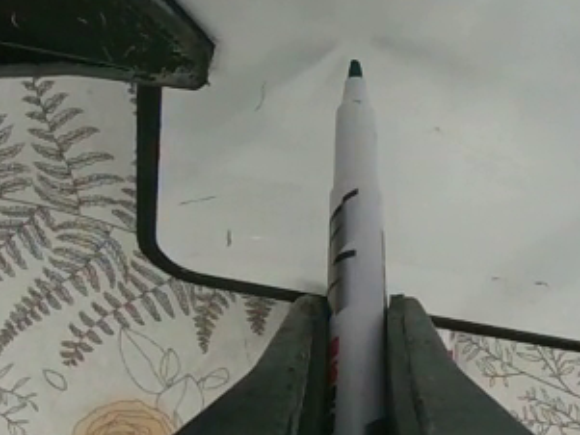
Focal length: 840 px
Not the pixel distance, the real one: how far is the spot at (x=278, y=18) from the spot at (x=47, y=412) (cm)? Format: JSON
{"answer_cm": 17.0}
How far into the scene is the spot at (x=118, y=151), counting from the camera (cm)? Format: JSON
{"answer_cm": 27.9}
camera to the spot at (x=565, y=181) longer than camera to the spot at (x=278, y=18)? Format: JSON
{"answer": true}
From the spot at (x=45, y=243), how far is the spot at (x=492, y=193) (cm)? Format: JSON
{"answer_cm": 14.8}
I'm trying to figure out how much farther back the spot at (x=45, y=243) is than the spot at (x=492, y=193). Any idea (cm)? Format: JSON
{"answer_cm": 6.4}
